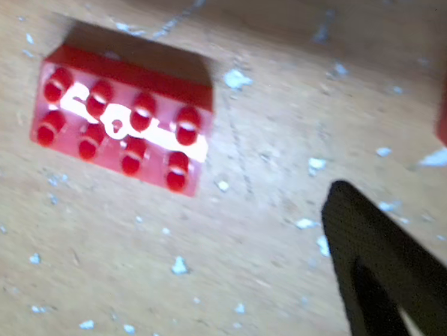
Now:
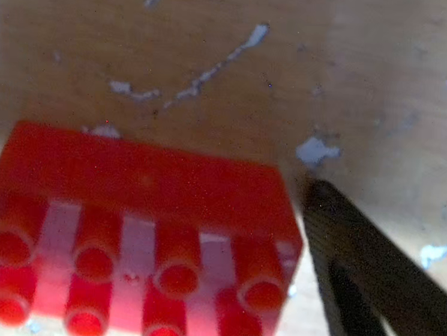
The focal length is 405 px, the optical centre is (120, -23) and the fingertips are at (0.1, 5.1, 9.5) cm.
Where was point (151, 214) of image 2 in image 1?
[133, 86]
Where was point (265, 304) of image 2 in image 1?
[186, 142]
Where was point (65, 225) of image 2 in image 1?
[80, 87]
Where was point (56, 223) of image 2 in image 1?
[78, 85]
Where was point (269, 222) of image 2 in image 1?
[195, 101]
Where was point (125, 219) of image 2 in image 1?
[118, 86]
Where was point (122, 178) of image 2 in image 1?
[118, 73]
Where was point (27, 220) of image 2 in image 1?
[62, 79]
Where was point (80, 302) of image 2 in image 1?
[85, 134]
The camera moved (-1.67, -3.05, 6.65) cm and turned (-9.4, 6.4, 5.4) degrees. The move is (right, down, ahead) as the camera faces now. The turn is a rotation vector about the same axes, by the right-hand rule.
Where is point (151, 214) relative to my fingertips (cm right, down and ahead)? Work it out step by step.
Same point in image 1: (133, 86)
Lens distortion: small
With the camera's turn undone = (133, 86) rotated by (9.4, -6.4, -5.4) degrees = (95, 18)
Disparity in y = 18 - 214 = -196 px
Pixels from centre = 18 - (-23) = 41 px
Depth = (focal length × move down - pixels from centre × move ahead) / disparity = (405 × (-3.05) - 41 × 6.65) / (-196) = (-1235.25 - 272.65) / (-196) = -1507.9 / (-196) = 7.7 cm
Right of the camera ≈ 0.6 cm
Down from the camera ≈ 4.2 cm
Offset = (right, down, depth) - fingertips = (0.6, 4.2, 7.7) - (0.1, 5.1, 9.5) = (0.5, -0.9, -1.8) cm
Is that point where the fingertips would close? maybe
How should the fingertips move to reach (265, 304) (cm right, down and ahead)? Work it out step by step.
Same point in image 1: (186, 142)
Lens distortion: small
With the camera's turn undone = (186, 142) rotated by (9.4, -6.4, -5.4) degrees = (149, 63)
Disparity in y = 63 - 304 = -241 px
Pixels from centre = 63 - (-23) = 86 px
Depth = (focal length × move down - pixels from centre × move ahead) / disparity = (405 × (-3.05) - 86 × 6.65) / (-241) = (-1235.25 - 571.9) / (-241) = -1807.15 / (-241) = 7.5 cm
Right of the camera ≈ 2.7 cm
Down from the camera ≈ 5.7 cm
Offset = (right, down, depth) - fingertips = (2.7, 5.7, 7.5) - (0.1, 5.1, 9.5) = (2.6, 0.6, -2.0) cm
Is that point where the fingertips would close? maybe
